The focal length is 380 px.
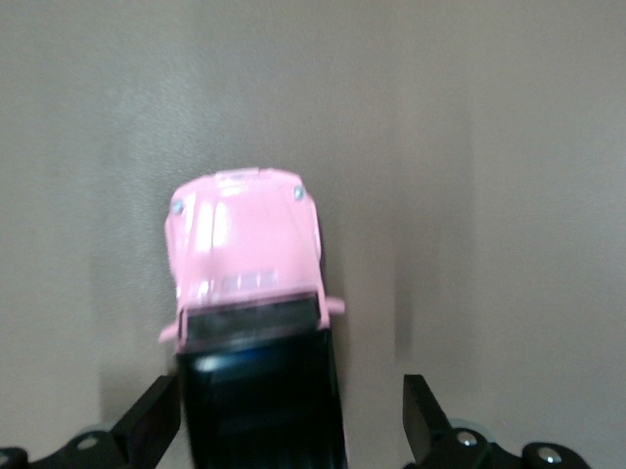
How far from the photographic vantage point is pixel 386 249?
0.159m

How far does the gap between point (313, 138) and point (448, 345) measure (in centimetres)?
10.5

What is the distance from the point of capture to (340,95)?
6.11 inches

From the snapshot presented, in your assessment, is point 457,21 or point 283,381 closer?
point 283,381

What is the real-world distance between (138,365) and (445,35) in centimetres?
18.5

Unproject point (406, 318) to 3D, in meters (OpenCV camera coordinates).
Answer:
(0.038, 0.034, 0.160)

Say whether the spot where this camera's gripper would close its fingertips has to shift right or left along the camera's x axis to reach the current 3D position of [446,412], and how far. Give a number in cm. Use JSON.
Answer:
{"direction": "right", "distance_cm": 6.7}

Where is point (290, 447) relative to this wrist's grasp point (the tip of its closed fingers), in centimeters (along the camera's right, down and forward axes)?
(0.2, 0.6, -4.2)

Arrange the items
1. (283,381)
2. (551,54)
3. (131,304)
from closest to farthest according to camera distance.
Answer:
(283,381), (131,304), (551,54)

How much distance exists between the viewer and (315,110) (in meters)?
0.154

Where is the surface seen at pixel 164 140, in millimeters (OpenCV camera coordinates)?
(-58, -38, 145)

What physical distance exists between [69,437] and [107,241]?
0.075m

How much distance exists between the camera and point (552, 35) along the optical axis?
169 millimetres

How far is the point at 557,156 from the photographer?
0.558ft

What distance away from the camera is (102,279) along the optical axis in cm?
14.2

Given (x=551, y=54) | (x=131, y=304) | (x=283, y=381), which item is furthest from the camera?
(x=551, y=54)

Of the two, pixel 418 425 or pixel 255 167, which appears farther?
pixel 255 167

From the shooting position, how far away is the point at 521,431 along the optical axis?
169 millimetres

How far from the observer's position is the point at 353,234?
15.7 cm

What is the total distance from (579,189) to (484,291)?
66mm

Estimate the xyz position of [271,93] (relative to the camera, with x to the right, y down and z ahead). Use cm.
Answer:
(-1.8, -5.8, 15.1)

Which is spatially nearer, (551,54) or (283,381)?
(283,381)

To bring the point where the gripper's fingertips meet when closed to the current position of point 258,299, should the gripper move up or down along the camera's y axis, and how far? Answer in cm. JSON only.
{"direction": "up", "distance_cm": 4.1}

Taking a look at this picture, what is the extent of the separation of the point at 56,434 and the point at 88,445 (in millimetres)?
54

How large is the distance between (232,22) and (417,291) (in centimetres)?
13.2

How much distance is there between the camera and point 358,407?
0.158 metres

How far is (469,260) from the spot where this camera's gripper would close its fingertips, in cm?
9.4
